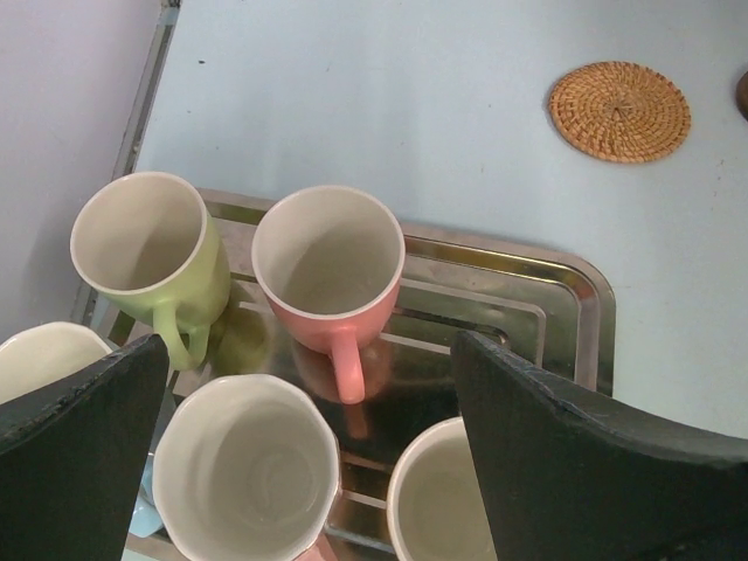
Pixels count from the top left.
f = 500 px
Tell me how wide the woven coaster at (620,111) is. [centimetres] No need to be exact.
Probably around 11 cm.
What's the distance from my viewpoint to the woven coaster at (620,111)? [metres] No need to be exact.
It's roughly 0.41 m from the lens.
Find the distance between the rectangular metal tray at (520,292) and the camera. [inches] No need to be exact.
14 in, roughly.
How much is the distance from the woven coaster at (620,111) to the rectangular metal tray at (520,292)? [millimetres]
That's roughly 190 mm.
